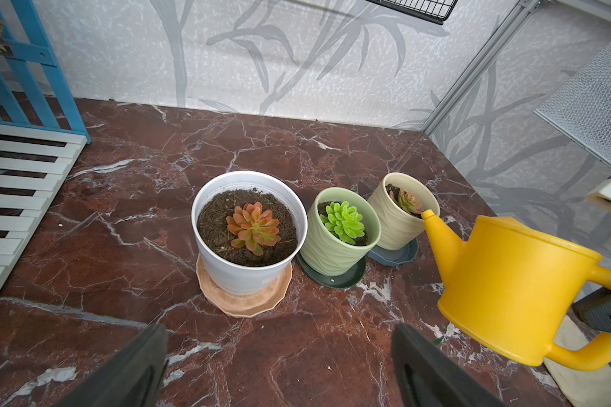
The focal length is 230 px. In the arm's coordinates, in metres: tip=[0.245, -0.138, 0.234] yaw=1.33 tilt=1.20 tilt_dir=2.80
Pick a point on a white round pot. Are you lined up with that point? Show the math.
White round pot: at (244, 274)
Where the gripper would land if it went straight down: (224, 389)
Error right in the image ≈ -0.002 m
Error up in the image ≈ 0.076 m
Image right, in the arm's axes = (cos(yaw), sin(yaw)) = (cos(1.33), sin(1.33)) = (0.238, 0.971)
Image up, in the arm's axes = (-sin(yaw), cos(yaw)) = (-0.971, 0.238)
Move = error right × image right + error up × image up = -0.002 × (0.238, 0.971) + 0.076 × (-0.971, 0.238) = (-0.074, 0.016) m
Goal = tip + move = (0.245, -0.138) + (-0.074, 0.016) = (0.171, -0.122) m
Length of the move = √((-0.074)² + 0.016²) = 0.076 m
Lined up (within 0.02 m)? 0.076 ≥ 0.02, so no
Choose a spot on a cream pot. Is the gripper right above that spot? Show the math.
Cream pot: at (392, 227)
Where the gripper would land if it went straight down: (224, 389)
Error right in the image ≈ 0.241 m
Error up in the image ≈ 0.202 m
Image right, in the arm's axes = (cos(yaw), sin(yaw)) = (cos(1.33), sin(1.33)) = (0.238, 0.971)
Image up, in the arm's axes = (-sin(yaw), cos(yaw)) = (-0.971, 0.238)
Move = error right × image right + error up × image up = 0.241 × (0.238, 0.971) + 0.202 × (-0.971, 0.238) = (-0.139, 0.282) m
Goal = tip + move = (0.245, -0.138) + (-0.139, 0.282) = (0.106, 0.144) m
Length of the move = √((-0.139)² + 0.282²) = 0.314 m
Lined up (within 0.02 m)? 0.314 ≥ 0.02, so no
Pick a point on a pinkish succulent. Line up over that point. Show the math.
Pinkish succulent: at (409, 202)
Where the gripper would land if it went straight down: (224, 389)
Error right in the image ≈ 0.267 m
Error up in the image ≈ 0.238 m
Image right, in the arm's axes = (cos(yaw), sin(yaw)) = (cos(1.33), sin(1.33)) = (0.238, 0.971)
Image up, in the arm's axes = (-sin(yaw), cos(yaw)) = (-0.971, 0.238)
Move = error right × image right + error up × image up = 0.267 × (0.238, 0.971) + 0.238 × (-0.971, 0.238) = (-0.168, 0.316) m
Goal = tip + move = (0.245, -0.138) + (-0.168, 0.316) = (0.077, 0.178) m
Length of the move = √((-0.168)² + 0.316²) = 0.358 m
Lined up before the move (within 0.02 m)? 0.358 ≥ 0.02, so no
